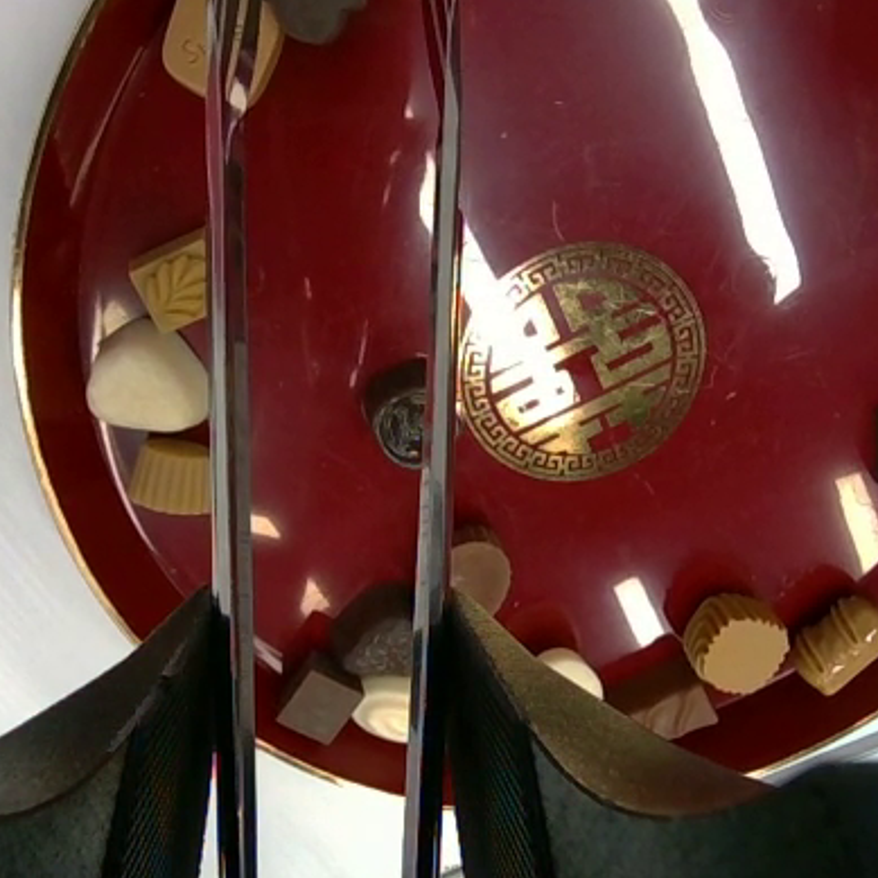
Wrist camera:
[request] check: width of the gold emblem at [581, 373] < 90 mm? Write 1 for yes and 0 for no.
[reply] 1
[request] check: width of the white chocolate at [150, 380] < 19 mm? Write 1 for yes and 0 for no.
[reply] 0
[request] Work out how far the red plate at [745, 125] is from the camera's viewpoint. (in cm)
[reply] Approximately 22.2 cm.
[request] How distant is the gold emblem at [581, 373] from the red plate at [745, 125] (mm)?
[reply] Approximately 74 mm.
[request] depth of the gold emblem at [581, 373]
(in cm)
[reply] Approximately 25.1 cm.
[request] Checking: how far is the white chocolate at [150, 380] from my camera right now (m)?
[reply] Approximately 0.234 m.
